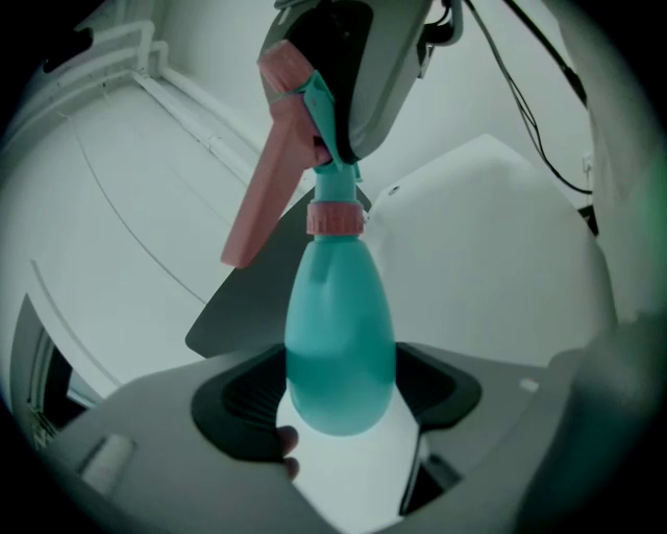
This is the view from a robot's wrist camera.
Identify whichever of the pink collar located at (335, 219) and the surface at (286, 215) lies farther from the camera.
The surface at (286, 215).
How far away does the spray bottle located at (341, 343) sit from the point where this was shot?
6.4 centimetres.
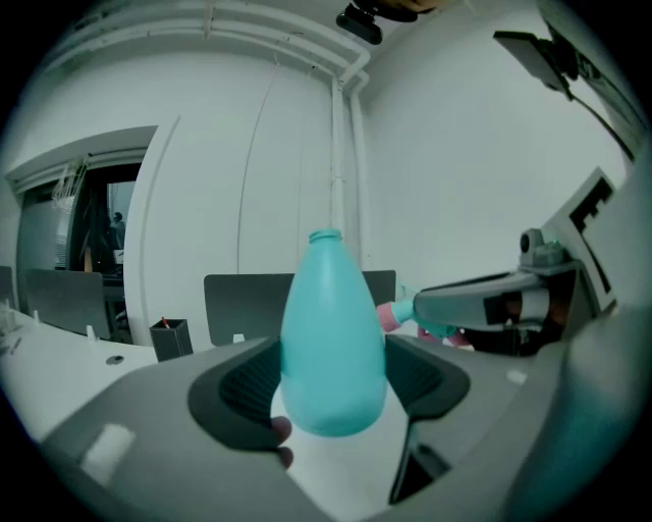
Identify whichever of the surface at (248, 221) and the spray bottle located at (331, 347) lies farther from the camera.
The surface at (248, 221).
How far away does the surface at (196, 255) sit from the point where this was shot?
53.6 centimetres.
